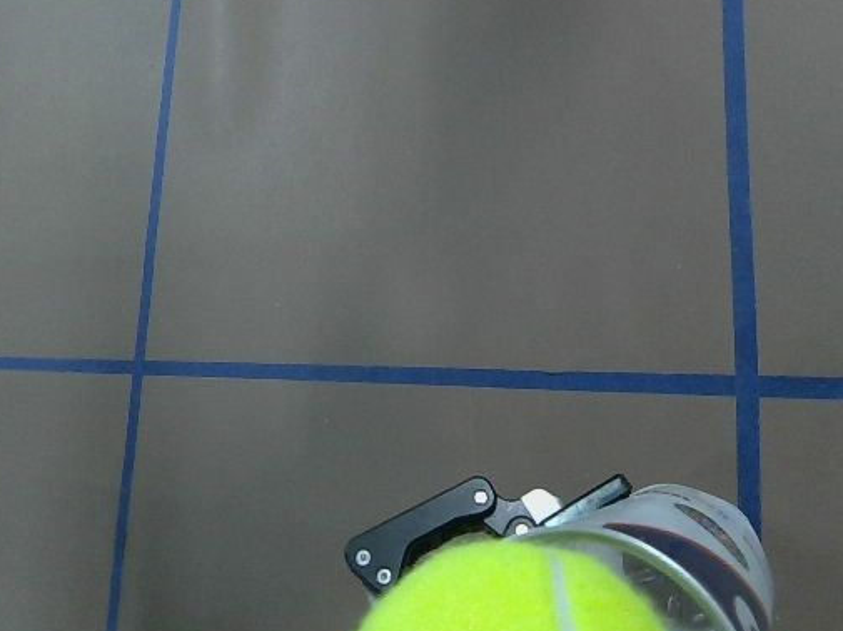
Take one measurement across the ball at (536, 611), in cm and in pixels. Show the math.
Actual size ≈ 5.2 cm
Opposite edges: (371, 611), (655, 611)
Size in pixels = 655 - 371 = 284 px
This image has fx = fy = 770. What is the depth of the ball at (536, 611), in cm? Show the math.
Depth = focal length × actual size / size in pixels = 770 × 5.2 / 284 = 14.1 cm
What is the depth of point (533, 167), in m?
0.426
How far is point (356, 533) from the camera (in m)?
0.443
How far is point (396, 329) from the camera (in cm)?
45.1
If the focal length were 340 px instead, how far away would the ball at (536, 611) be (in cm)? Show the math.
Depth = focal length × actual size / size in pixels = 340 × 5.2 / 284 = 6.2 cm
